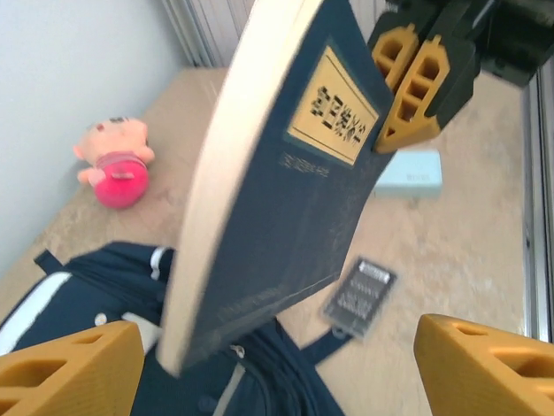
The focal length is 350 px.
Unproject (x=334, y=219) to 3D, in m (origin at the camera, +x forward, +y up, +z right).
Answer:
(0.192, -0.006, 0.032)

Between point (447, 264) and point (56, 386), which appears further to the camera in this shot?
point (447, 264)

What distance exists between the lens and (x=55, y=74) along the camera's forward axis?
0.592 meters

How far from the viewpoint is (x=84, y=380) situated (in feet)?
0.222

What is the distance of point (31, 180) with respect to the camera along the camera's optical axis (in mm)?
583

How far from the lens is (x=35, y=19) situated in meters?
0.550

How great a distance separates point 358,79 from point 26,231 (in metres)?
0.654

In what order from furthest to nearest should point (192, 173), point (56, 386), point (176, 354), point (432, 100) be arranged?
point (192, 173) > point (432, 100) > point (176, 354) > point (56, 386)

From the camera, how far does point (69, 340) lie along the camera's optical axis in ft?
0.256

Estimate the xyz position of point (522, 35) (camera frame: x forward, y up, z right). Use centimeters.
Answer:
(16.0, 7.9, 11.3)

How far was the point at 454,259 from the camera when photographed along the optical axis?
15.80 inches

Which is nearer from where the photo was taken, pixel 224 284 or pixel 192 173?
pixel 224 284

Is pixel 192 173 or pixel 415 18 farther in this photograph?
pixel 192 173

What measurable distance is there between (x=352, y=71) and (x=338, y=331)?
31.8 centimetres

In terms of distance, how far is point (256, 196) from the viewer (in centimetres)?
10.5

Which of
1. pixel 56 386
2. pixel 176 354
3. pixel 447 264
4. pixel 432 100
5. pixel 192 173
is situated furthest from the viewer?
pixel 192 173

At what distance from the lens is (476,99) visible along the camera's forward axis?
555 mm

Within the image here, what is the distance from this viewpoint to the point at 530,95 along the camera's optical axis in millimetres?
534

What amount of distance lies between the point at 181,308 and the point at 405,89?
0.489ft

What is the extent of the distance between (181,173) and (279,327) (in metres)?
0.338

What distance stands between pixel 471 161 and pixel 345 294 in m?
0.265

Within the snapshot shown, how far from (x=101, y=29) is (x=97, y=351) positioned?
0.761m

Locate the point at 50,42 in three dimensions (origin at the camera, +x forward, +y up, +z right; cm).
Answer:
(57.6, 28.0, -38.5)
